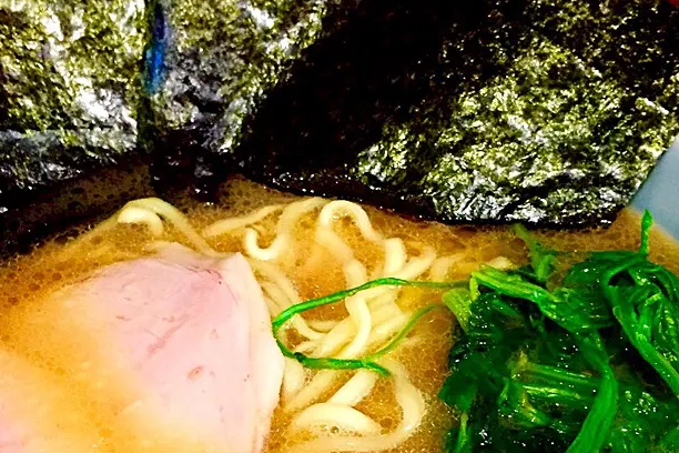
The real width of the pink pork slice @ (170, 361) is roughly 0.05 m.
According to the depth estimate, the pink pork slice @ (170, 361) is 0.24 m from the camera.
